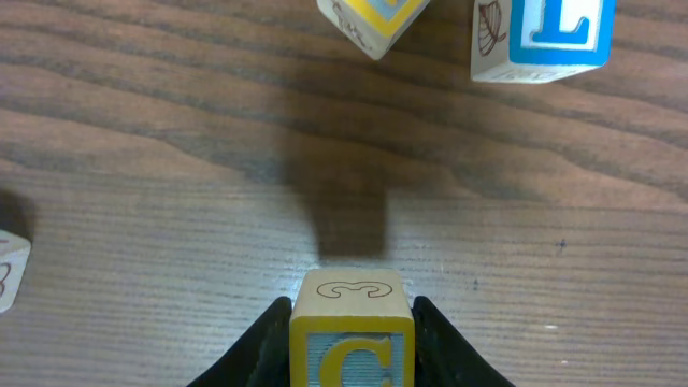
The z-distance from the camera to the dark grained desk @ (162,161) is 0.131m.
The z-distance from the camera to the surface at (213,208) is 0.134m.
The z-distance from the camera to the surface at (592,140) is 0.134m.
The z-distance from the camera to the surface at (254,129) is 0.130m.
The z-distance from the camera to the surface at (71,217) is 0.133m.
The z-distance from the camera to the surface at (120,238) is 0.134m.
